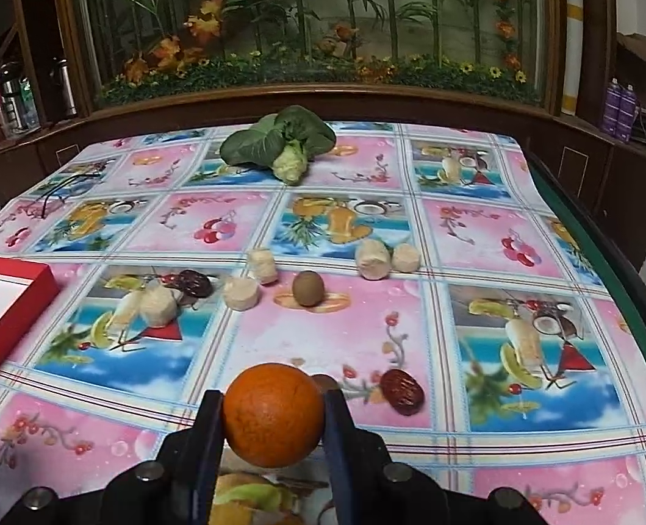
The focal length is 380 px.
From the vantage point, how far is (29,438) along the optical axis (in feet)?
0.51

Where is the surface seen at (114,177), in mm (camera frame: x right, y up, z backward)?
(-305, 136, -493)

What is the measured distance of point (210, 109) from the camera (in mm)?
1203

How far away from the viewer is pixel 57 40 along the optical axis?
3.754ft

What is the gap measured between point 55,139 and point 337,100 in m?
1.12

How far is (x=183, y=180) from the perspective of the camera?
0.46 m

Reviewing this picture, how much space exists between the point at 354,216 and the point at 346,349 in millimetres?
174

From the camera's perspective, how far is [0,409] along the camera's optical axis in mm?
168

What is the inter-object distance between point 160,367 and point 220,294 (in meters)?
0.07

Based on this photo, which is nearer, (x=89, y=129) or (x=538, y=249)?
(x=538, y=249)

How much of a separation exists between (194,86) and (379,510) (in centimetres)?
142.2

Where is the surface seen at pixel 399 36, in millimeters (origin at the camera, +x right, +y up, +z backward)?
(290, 792, -1129)

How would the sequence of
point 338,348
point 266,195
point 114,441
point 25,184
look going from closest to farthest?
1. point 114,441
2. point 338,348
3. point 266,195
4. point 25,184

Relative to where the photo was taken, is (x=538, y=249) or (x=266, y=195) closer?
(x=538, y=249)

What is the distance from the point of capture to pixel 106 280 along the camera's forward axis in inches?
11.19

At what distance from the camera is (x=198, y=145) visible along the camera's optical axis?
0.53m

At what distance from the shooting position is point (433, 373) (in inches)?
8.29

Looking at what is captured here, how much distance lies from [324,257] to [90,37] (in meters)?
1.53

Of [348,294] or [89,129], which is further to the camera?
[89,129]

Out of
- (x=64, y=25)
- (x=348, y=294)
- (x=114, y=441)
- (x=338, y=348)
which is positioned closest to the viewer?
(x=114, y=441)

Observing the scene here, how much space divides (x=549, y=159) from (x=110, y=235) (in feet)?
4.61

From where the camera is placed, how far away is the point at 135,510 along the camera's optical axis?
2.02 inches

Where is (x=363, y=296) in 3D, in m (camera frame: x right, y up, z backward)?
(0.029, -0.024, -0.267)
